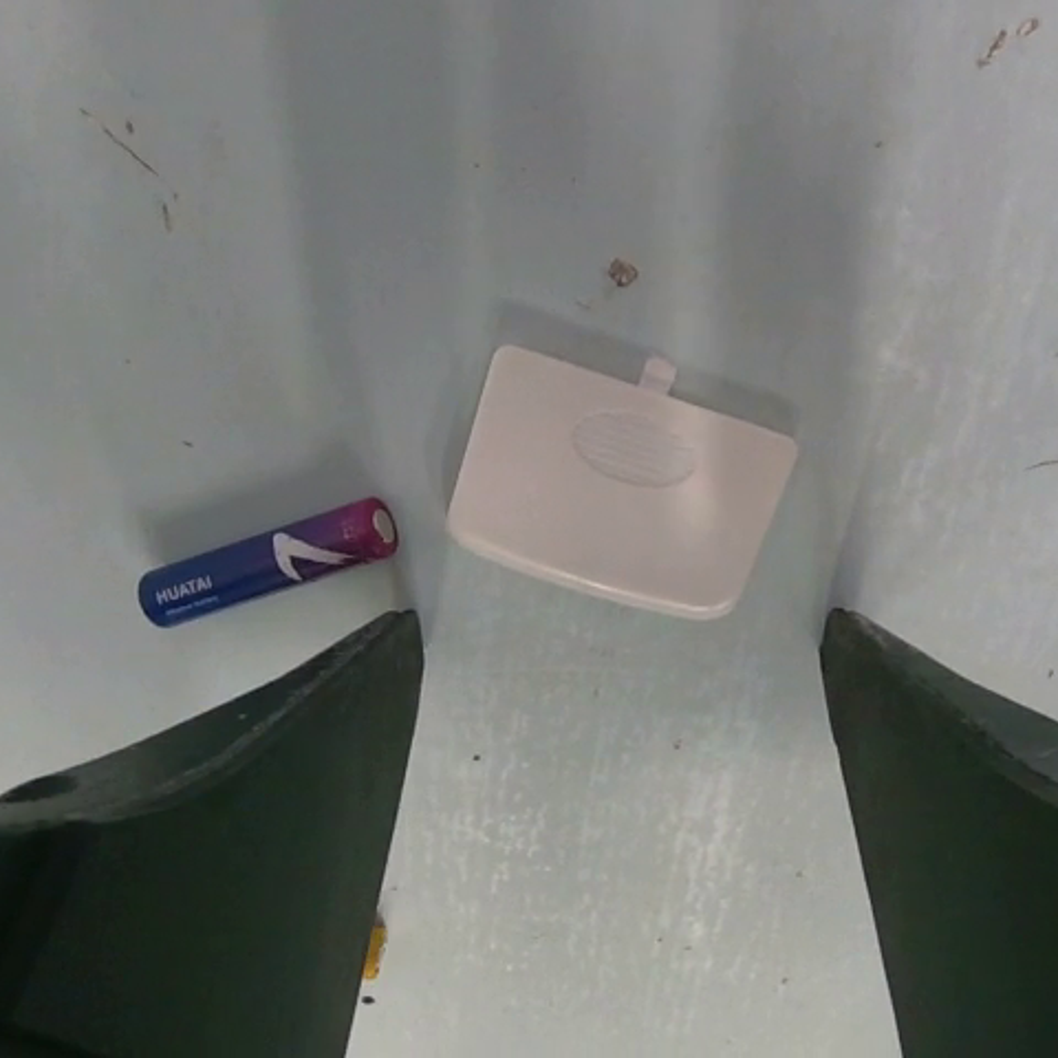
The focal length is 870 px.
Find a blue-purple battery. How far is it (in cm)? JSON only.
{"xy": [355, 534], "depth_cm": 13.5}
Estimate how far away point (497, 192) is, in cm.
12.0
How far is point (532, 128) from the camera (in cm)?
11.7
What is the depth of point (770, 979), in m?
0.194
